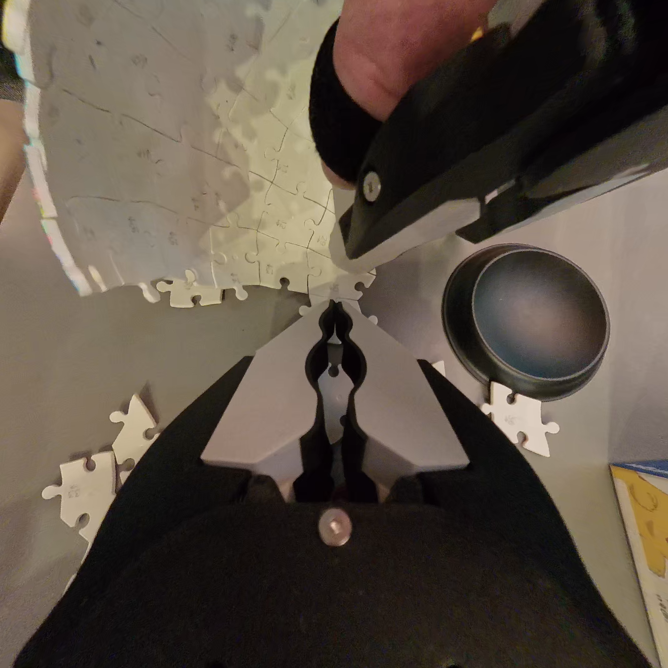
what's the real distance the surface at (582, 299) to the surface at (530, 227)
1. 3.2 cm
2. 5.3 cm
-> 2.
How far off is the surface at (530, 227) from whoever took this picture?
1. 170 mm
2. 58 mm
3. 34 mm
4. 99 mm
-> 1.
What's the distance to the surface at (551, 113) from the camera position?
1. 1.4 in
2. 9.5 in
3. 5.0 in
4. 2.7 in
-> 1.
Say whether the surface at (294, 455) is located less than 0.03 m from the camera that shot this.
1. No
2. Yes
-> 1.
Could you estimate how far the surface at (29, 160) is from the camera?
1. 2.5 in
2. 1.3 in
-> 1.
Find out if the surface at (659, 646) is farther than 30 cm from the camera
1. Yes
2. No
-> 2.
